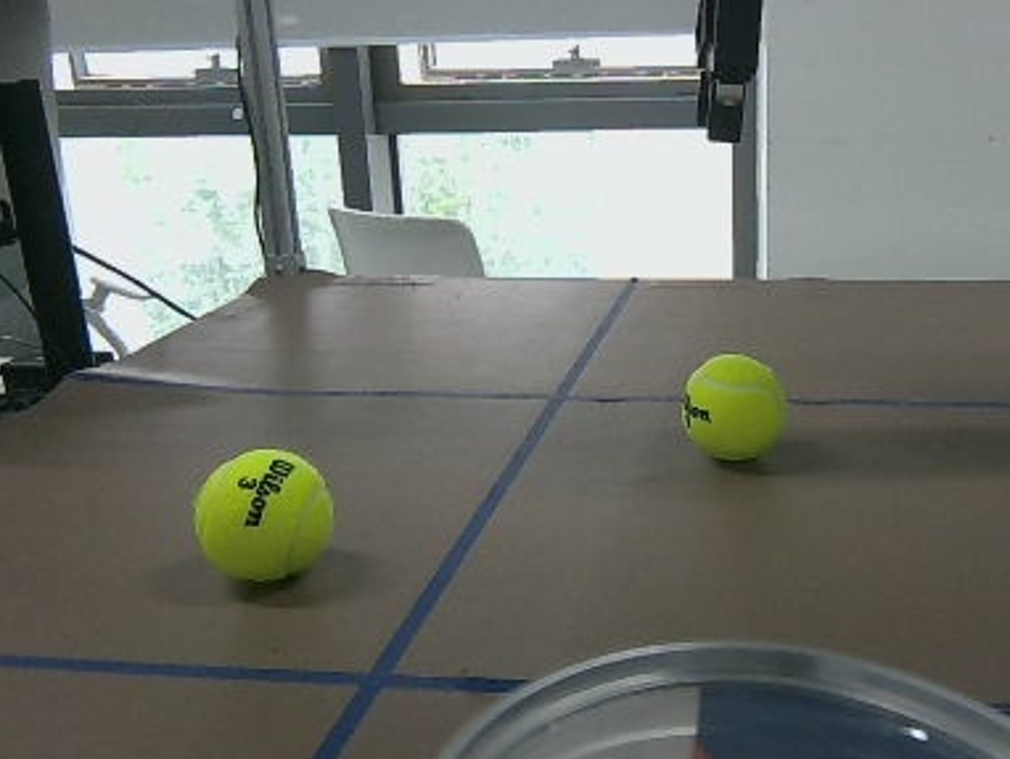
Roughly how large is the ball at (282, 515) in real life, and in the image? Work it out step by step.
Physical size: about 6.8 cm
Edges: (194, 515), (331, 515)
Apparent size = 331 - 194 = 137 px
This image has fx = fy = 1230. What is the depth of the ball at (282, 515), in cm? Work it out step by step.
Depth = focal length * physical size / apparent size = 1230 * 6.8 / 137 = 61.1 cm
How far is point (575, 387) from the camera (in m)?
0.950
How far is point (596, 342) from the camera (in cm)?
107.0
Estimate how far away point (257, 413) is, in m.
0.901
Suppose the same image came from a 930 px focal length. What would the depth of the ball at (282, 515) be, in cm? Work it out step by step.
Depth = focal length * physical size / apparent size = 930 * 6.8 / 137 = 46.2 cm
